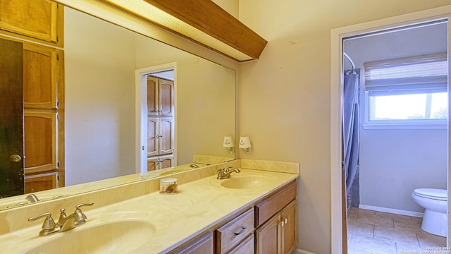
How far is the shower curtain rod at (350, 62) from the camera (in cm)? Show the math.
Edges: (344, 51), (354, 70)
Physical span: about 27.2 cm
Span in the image = sqrt((354 - 344)^2 + (70 - 51)^2) = 21 px
Focal length: about 240 px
Distance = focal length * physical span / span in the image = 240 * 27.2 / 21 = 310.9 cm
